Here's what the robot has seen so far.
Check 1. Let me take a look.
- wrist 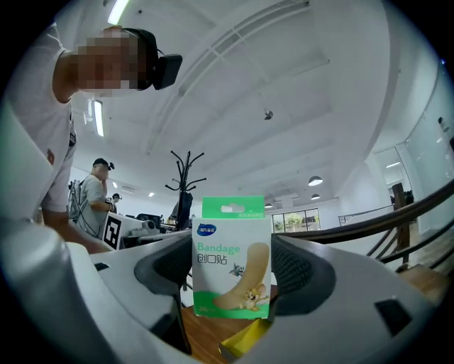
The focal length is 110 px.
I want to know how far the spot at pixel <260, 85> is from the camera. I'd estimate 2.25 meters.
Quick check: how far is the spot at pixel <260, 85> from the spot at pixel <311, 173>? Around 5.96 meters, point to point.
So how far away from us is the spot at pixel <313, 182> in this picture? The depth is 3.76 meters.
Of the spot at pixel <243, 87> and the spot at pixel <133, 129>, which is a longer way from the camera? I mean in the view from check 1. My answer is the spot at pixel <133, 129>.
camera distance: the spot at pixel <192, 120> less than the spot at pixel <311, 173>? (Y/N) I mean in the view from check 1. Y
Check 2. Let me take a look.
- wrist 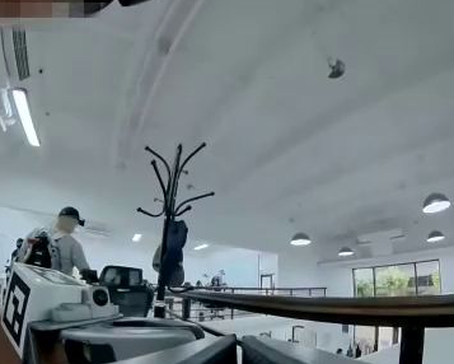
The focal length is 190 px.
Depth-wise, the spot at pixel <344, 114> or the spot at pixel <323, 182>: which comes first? The spot at pixel <344, 114> is in front.
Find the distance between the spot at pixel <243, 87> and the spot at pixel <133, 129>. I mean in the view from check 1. That's roughly 4.12 meters.
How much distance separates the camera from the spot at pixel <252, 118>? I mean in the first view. That's 3.25 meters.
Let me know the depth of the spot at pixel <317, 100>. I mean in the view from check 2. Roughly 3.54 meters.
